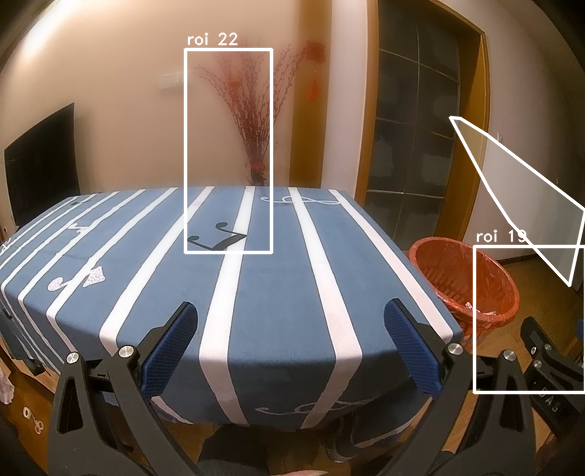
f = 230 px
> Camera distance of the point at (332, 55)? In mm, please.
826 mm
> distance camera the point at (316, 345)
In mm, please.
207 mm
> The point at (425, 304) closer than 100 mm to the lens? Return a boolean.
False
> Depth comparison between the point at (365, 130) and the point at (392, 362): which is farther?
The point at (365, 130)
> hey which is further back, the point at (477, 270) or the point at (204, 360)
The point at (477, 270)
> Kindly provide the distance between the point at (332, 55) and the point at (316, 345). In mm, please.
1186 mm
